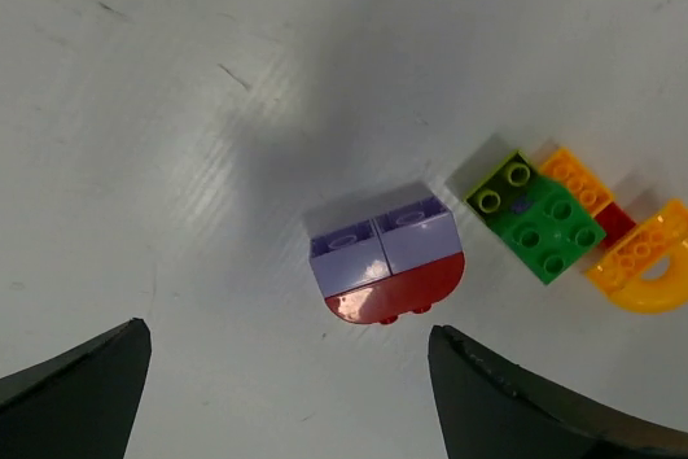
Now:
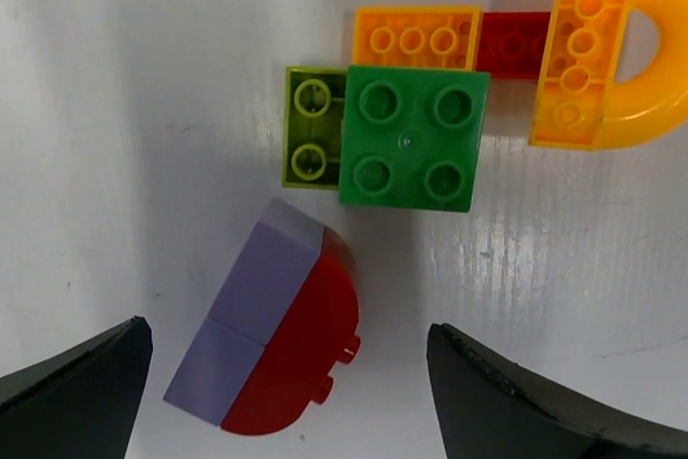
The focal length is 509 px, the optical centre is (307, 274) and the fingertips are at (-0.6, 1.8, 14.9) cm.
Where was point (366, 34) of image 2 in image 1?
[555, 161]
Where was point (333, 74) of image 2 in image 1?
[533, 171]
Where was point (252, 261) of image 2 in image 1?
[428, 227]
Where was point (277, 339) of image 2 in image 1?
[400, 275]
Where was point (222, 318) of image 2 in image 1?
[385, 243]
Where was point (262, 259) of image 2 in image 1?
[433, 231]
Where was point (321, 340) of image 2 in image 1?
[418, 294]
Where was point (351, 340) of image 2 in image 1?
[428, 306]
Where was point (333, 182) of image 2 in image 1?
[487, 220]
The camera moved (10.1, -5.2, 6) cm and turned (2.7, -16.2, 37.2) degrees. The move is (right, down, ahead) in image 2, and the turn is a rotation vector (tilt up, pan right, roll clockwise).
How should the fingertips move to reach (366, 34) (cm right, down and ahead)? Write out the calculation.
In image 1: (555, 161)
Lens distortion: small
Without the rotation = (555, 161) rotated by (-2.7, 16.2, -37.2) degrees = (607, -27)
Disparity in x = 607 − 366 = 241 px
Pixels from centre = 607 − 307 = 300 px
Depth = (focal length × move right − pixels from centre × move ahead) ÷ disparity = (509 × 10.1 − 300 × 6) ÷ 241 = (5140.9 − 1800) ÷ 241 = 3340.9 ÷ 241 = 13.9 cm
Right of the camera = (x − centre x) × depth ÷ focal length = (366 − 307) × 13.9 ÷ 509 = 1.6 cm
Down from the camera = (y − centre y) × depth ÷ focal length = (34 − 274) × 13.9 ÷ 509 = -6.6 cm
Offset = (right, down, depth) − fingertips = (1.6, -6.6, 13.9) − (-0.6, 1.8, 14.9) = (2.2, -8.4, -1.0) cm
Would closing now pinch that exact spot? no
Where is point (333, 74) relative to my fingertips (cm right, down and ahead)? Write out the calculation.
In image 1: (533, 171)
Lens distortion: small
Without the rotation = (533, 171) rotated by (-2.7, 16.2, -37.2) degrees = (592, 0)
Disparity in x = 592 − 333 = 259 px
Pixels from centre = 592 − 307 = 285 px
Depth = (focal length × move right − pixels from centre × move ahead) ÷ disparity = (509 × 10.1 − 285 × 6) ÷ 259 = (5140.9 − 1710) ÷ 259 = 3430.9 ÷ 259 = 13.2 cm
Right of the camera = (x − centre x) × depth ÷ focal length = (333 − 307) × 13.2 ÷ 509 = 0.7 cm
Down from the camera = (y − centre y) × depth ÷ focal length = (74 − 274) × 13.2 ÷ 509 = -5.2 cm
Offset = (right, down, depth) − fingertips = (0.7, -5.2, 13.2) − (-0.6, 1.8, 14.9) = (1.3, -7.0, -1.7) cm
Would closing now pinch that exact spot? no
